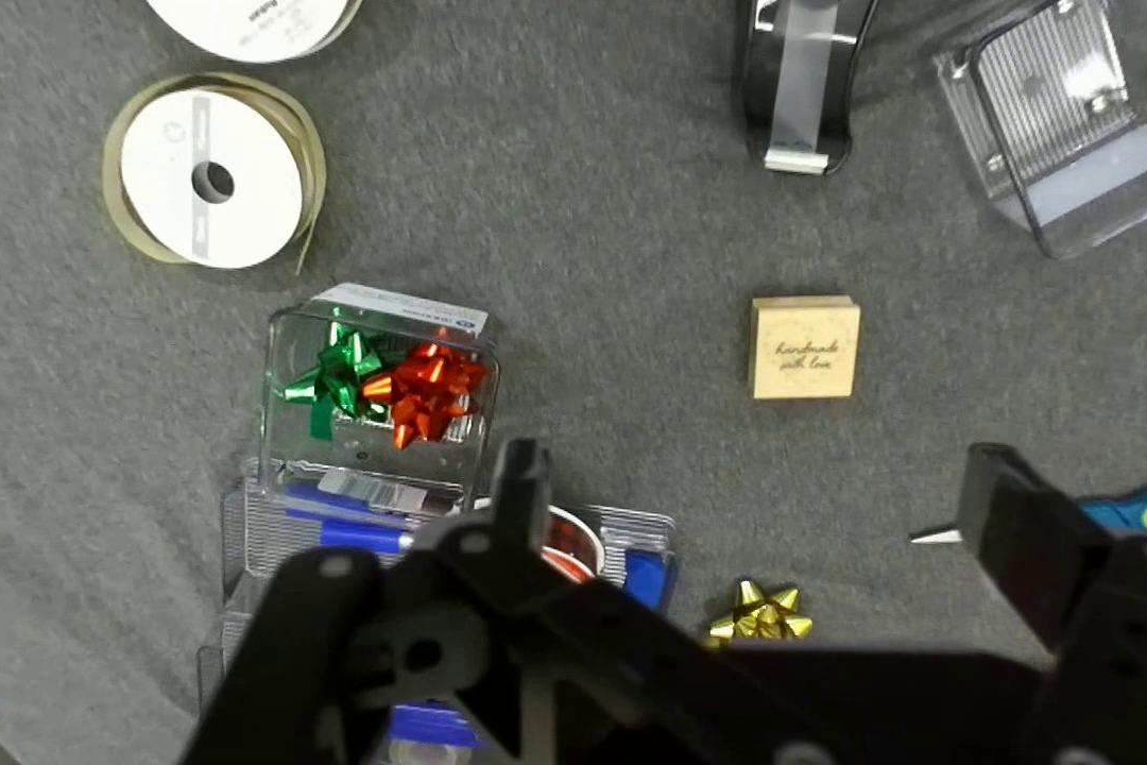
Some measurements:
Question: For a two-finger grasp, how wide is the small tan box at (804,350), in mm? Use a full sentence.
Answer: The width of the small tan box at (804,350) is 56 millimetres.

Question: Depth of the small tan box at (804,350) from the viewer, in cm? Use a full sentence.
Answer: The camera is separated from the small tan box at (804,350) by 40.1 centimetres.

